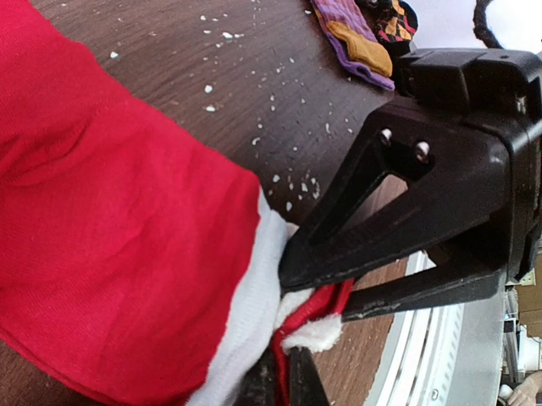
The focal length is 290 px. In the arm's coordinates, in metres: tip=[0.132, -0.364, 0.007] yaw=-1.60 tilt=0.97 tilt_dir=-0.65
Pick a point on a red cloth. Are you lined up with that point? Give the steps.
Red cloth: pixel (129, 223)
Spot straight below the gripper: (281, 356)
Gap right in the picture ≈ -0.055 m
Gap up in the picture ≈ 0.039 m
Picture right, in the arm's axes = (cos(yaw), sin(yaw)) = (cos(-1.60), sin(-1.60)) = (-0.029, -1.000)
Picture up, in the arm's axes = (-sin(yaw), cos(yaw)) = (1.000, -0.029)
Move = gap right · picture right + gap up · picture up = -0.055 · (-0.029, -1.000) + 0.039 · (1.000, -0.029) = (0.041, 0.054) m
Goal = tip + move = (0.132, -0.364) + (0.041, 0.054) = (0.173, -0.310) m
Distance to move = √(0.041² + 0.054²) = 0.068 m
Lined up (within 0.02 m)? 0.068 ≥ 0.02, so no
